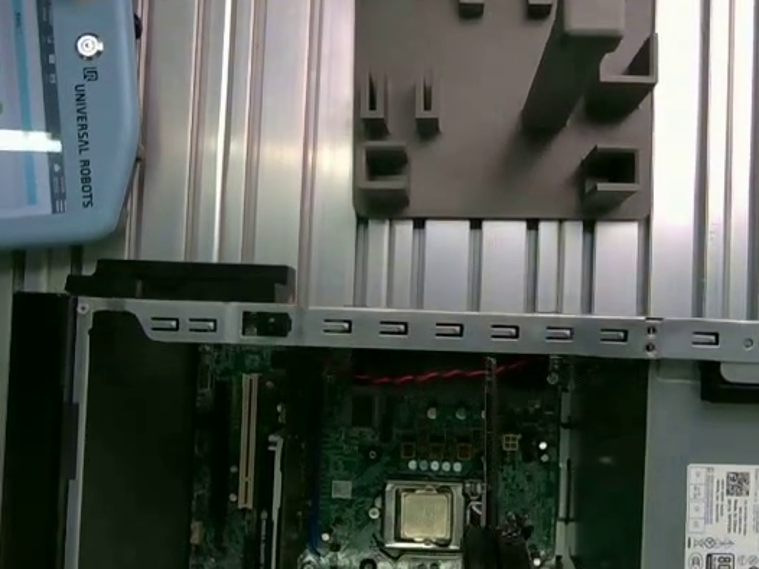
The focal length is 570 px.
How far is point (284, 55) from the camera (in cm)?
39.8
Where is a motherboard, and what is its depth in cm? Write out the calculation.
Location: (345, 472)
Edges: (193, 503), (558, 517)
Apparent span = √((558 - 193)² + (517 - 503)²) = 365 px
Physical span ≈ 24.3 cm
Depth = focal length · physical span / apparent span = 570 · 24.3 / 365 = 37.9 cm
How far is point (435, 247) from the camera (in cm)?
39.6
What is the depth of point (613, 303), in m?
0.398
